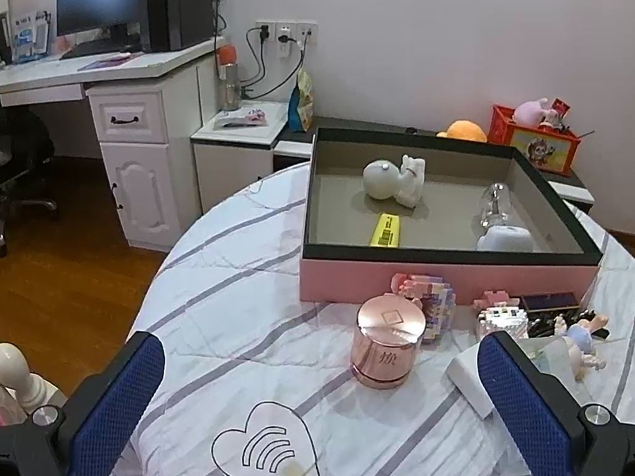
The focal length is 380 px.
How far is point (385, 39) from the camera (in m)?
1.296
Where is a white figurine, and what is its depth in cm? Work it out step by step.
Location: (386, 182)
Edge pixels: (363, 172), (423, 185)
Size in the image = sqrt((423 - 363)^2 + (185 - 172)^2) = 61 px
Real size: about 6.6 cm
Depth = focal length * real size / size in the image = 380 * 6.6 / 61 = 41.1 cm
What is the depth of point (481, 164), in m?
0.476
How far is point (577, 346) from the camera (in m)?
0.230
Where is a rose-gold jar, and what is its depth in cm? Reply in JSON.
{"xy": [389, 329], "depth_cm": 22.6}
